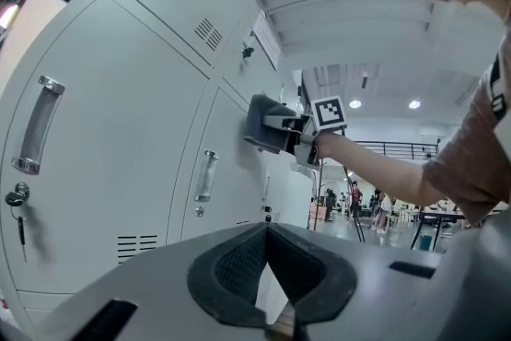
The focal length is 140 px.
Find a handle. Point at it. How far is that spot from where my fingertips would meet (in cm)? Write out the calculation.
Where the fingertips would meet: pixel (272, 221), depth: about 11.0 cm
Handle: pixel (210, 158), depth: about 29.0 cm
Ahead = object depth - fingertip depth = 29.0 - 11.0 = 18.0 cm
Right of the fingertips: about -12.1 cm
Down from the fingertips: about -5.2 cm
Total distance = sqrt(ahead^2 + right^2 + down^2) = sqrt(18.0^2 + (-12.1)^2 + (-5.2)^2) = 22.3 cm
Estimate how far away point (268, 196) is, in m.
0.55
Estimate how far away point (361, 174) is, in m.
0.29
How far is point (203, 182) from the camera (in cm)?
27.5
